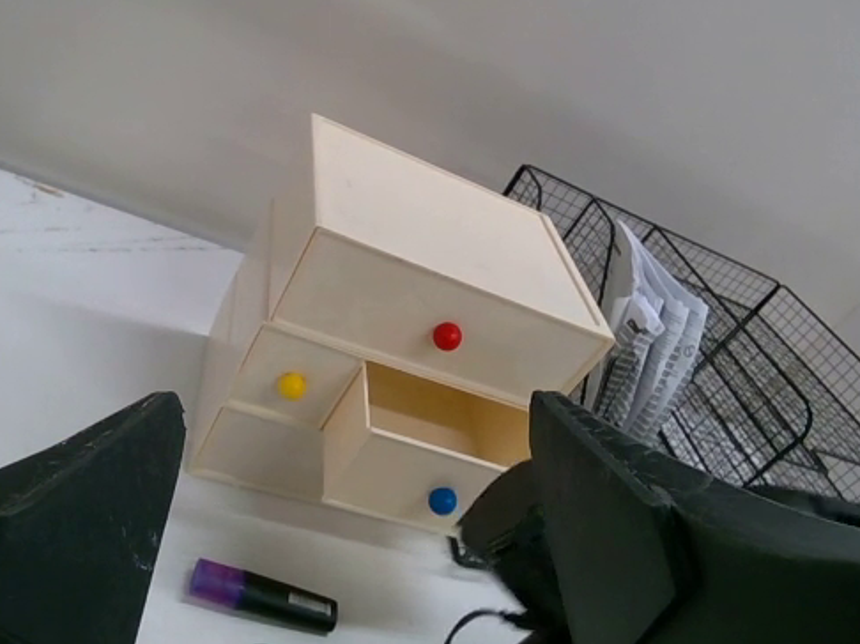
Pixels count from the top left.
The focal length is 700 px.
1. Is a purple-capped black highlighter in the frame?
Yes.
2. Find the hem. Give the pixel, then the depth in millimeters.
Hem not found.
